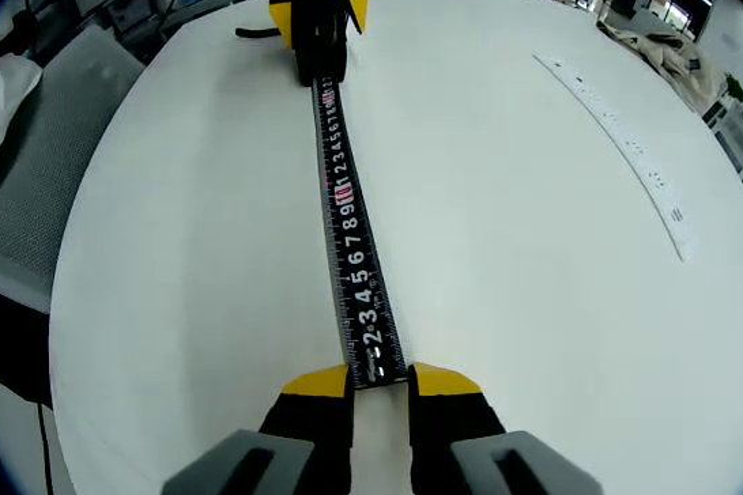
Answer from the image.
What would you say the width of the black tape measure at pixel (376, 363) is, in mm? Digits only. 23
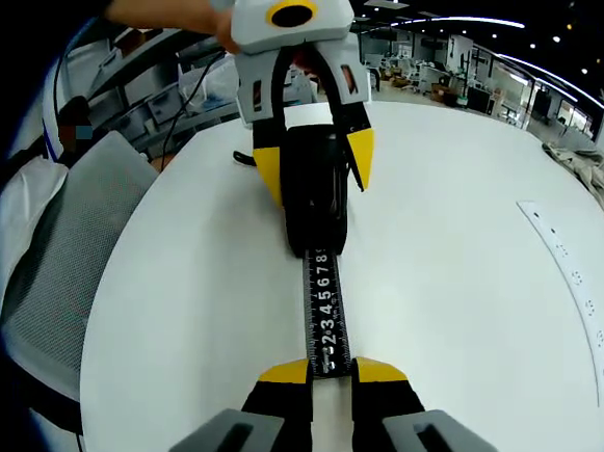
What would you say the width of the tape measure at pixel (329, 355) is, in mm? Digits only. 23
